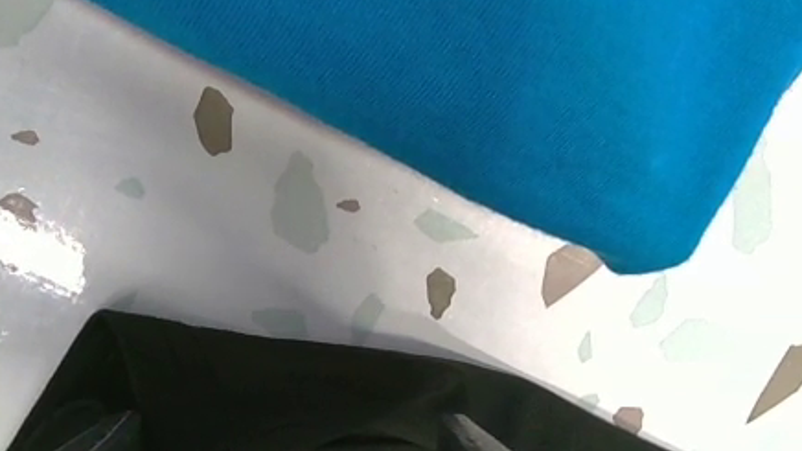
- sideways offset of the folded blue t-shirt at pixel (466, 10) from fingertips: right 25 mm
